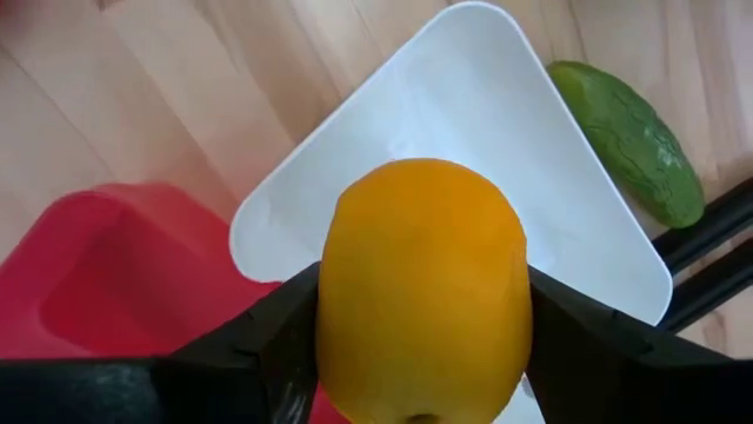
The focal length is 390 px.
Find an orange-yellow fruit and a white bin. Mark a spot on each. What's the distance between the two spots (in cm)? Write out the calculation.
Orange-yellow fruit: at (421, 289), depth ≈ 7.7 cm
White bin: at (471, 130), depth ≈ 23.2 cm
Gap in the image plane ≈ 8.0 cm
Depth gap = 23.2 - 7.7 = 15.5 cm
Straight-line distance = √(gap in the image plane² + depth gap²) = √(8.0² + 15.5²) = 17.4 cm
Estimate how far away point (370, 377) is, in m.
0.079
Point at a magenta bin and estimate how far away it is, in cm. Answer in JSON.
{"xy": [94, 295], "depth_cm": 21.0}
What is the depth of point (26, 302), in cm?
19.4
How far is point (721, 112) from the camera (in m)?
0.277
